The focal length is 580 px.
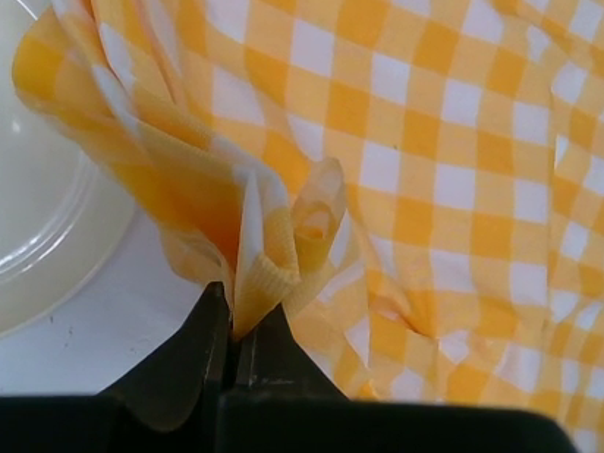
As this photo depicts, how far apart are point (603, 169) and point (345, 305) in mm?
239

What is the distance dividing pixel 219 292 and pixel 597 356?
419 mm

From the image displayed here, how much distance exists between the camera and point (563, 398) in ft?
1.46

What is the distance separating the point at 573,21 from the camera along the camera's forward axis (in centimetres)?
40.0

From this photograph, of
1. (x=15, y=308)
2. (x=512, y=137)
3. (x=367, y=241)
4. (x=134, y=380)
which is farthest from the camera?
(x=512, y=137)

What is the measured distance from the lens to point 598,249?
440 millimetres

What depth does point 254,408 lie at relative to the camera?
1.32 inches

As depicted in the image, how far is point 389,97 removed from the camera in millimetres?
330

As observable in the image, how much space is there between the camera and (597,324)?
458mm

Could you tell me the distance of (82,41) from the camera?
0.21 m

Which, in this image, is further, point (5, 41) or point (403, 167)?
point (403, 167)

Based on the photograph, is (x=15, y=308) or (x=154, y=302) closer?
(x=15, y=308)

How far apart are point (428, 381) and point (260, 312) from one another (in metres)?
0.26

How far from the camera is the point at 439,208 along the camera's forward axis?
0.35m

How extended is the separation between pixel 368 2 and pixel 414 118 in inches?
2.74

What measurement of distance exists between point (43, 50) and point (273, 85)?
0.11 m

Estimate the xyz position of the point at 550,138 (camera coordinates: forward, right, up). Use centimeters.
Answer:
(39.4, 16.5, 5.8)

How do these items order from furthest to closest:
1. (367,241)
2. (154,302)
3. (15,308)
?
1. (367,241)
2. (154,302)
3. (15,308)

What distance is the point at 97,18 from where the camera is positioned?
21.8 centimetres

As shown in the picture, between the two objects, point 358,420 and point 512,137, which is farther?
point 512,137

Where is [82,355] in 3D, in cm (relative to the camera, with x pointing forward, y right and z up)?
(28.6, -11.2, -6.6)

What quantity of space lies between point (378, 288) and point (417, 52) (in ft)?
0.45

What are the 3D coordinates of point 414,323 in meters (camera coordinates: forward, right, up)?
(0.353, 0.067, -0.059)
